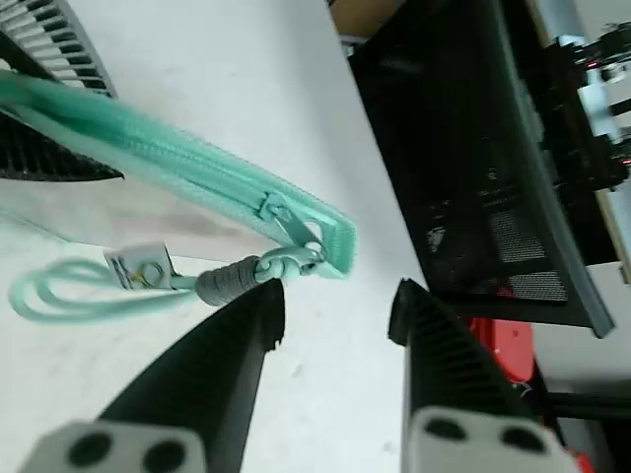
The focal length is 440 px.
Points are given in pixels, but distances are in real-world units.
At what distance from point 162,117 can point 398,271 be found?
344mm

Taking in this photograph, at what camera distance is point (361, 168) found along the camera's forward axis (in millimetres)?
572

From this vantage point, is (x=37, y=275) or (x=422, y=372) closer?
(x=422, y=372)

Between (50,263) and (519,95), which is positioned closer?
(50,263)

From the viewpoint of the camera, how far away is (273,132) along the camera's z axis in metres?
0.489

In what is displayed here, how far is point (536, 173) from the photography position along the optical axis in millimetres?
499

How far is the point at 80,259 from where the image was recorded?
13.11 inches

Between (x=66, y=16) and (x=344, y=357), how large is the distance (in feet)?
1.398

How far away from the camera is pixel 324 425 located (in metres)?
0.463

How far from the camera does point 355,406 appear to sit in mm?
495

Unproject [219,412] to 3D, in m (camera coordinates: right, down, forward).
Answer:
(-0.022, 0.036, 0.091)

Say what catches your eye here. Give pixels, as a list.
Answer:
- grey toggle (229, 282)

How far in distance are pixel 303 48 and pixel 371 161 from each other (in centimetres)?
16.3

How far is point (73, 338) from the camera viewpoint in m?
0.325

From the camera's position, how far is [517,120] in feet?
1.630

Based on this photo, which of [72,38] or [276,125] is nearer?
[72,38]

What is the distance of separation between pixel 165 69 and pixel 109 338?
24.5 cm

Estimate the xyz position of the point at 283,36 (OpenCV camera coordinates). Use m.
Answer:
(-0.050, -0.237, 0.528)
